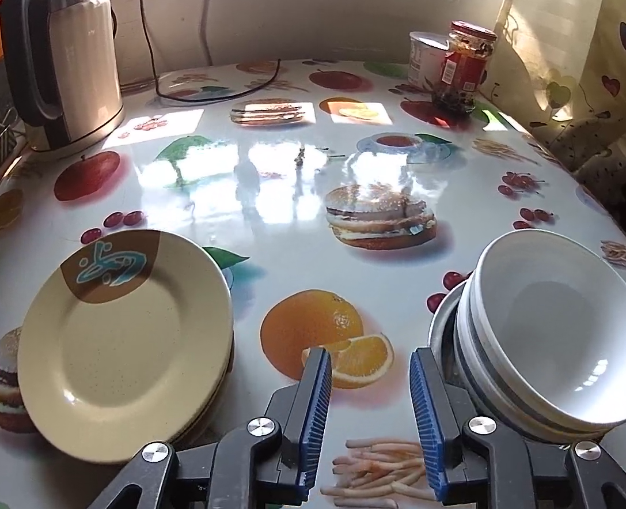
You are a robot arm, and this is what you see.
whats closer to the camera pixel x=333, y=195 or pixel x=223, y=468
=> pixel x=223, y=468
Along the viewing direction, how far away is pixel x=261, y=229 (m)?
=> 0.271 m
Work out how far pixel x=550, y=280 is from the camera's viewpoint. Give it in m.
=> 0.154 m
